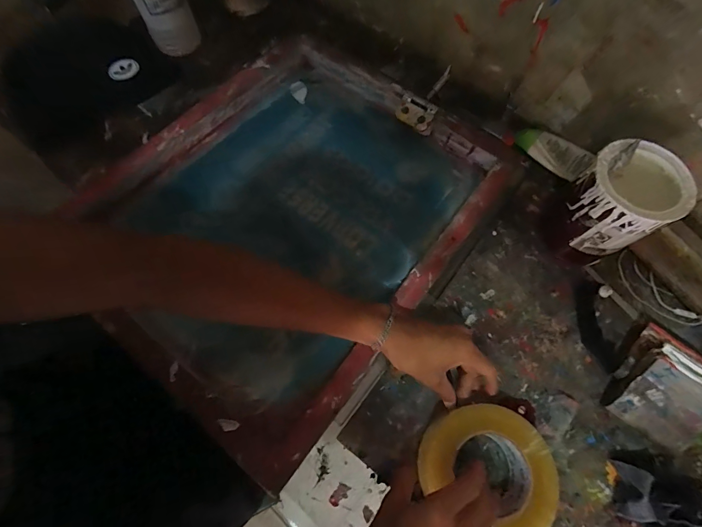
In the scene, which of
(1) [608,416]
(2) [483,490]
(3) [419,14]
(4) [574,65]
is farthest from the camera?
(3) [419,14]

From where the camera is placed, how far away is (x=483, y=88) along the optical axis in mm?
603

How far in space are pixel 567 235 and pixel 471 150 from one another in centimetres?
19.0

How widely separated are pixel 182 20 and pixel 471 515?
80.0 cm

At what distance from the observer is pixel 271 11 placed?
2.279 feet

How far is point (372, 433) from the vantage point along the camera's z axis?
1.371 feet

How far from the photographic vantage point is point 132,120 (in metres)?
0.584

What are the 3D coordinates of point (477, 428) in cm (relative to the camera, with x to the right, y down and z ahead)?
(13.6, 17.8, 37.4)

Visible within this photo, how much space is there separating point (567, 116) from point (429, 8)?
283mm

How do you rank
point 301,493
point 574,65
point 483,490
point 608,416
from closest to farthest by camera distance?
point 483,490 < point 301,493 < point 608,416 < point 574,65

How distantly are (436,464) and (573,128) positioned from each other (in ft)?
1.752

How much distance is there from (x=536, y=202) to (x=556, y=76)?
0.619 feet

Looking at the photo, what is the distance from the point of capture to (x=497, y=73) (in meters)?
0.573

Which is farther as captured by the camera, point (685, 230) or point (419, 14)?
point (419, 14)

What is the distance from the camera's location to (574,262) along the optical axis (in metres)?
0.496

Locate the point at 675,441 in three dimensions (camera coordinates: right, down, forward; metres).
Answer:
(0.366, 0.201, 0.391)

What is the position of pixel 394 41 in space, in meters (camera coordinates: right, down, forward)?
(0.080, -0.408, 0.638)

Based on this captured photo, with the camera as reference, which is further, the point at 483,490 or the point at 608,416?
the point at 608,416

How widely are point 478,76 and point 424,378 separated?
0.517 metres

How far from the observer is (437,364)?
14.48 inches

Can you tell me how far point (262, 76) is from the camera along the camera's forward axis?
0.600 metres

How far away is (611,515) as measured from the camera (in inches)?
15.39
